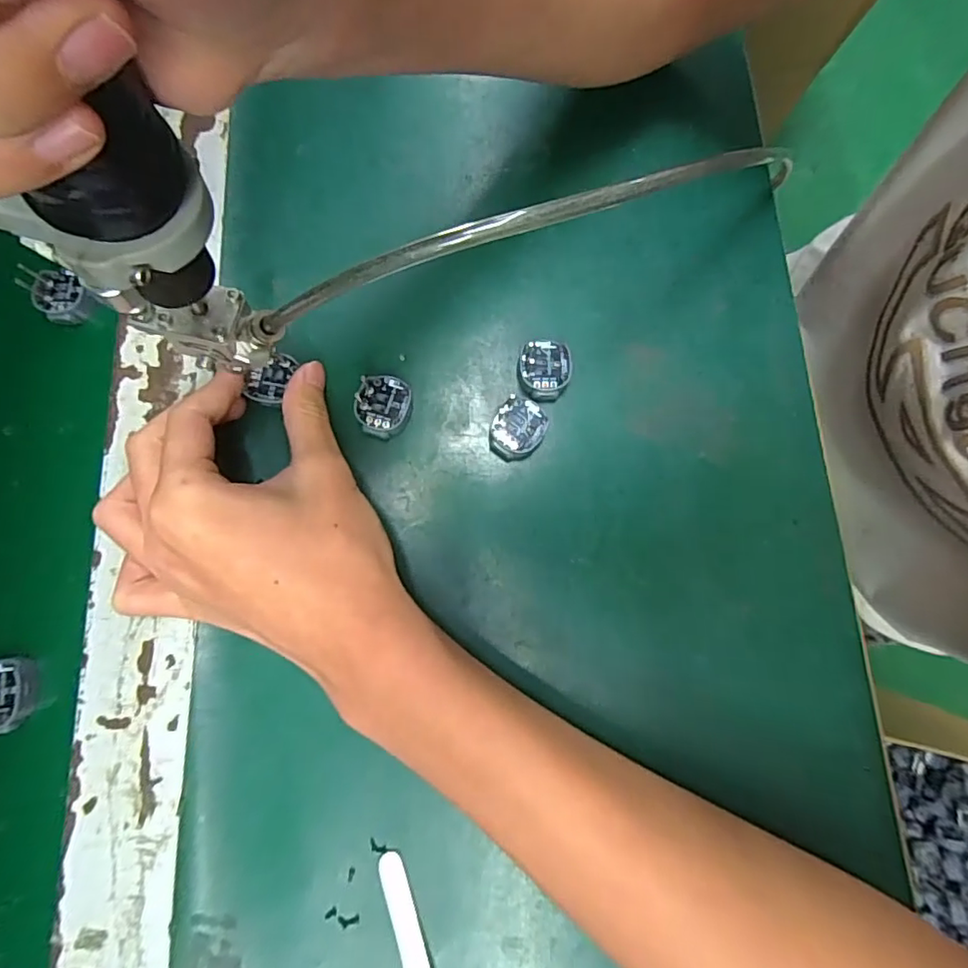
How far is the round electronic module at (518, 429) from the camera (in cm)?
26.8
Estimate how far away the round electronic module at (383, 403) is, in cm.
26.9
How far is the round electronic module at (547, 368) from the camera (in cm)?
27.5
